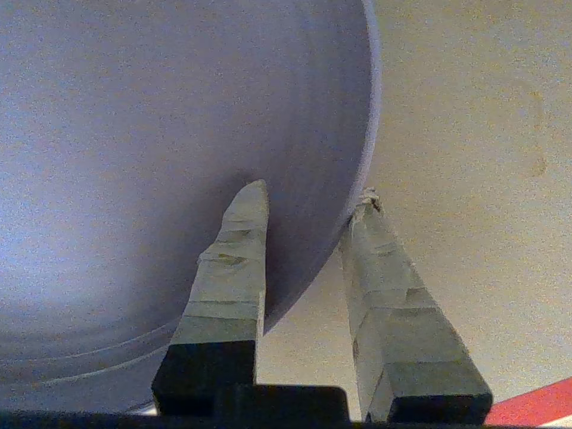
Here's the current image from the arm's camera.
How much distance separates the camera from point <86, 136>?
16.6 centimeters.
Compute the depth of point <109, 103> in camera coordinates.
Point <109, 103> sits about 16.8 centimeters away.
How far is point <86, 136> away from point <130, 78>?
About 3.2 centimeters, straight-line.
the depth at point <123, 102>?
About 16.8 centimeters from the camera.
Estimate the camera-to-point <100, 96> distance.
It's about 16.7 centimeters away.
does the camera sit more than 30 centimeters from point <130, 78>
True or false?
false
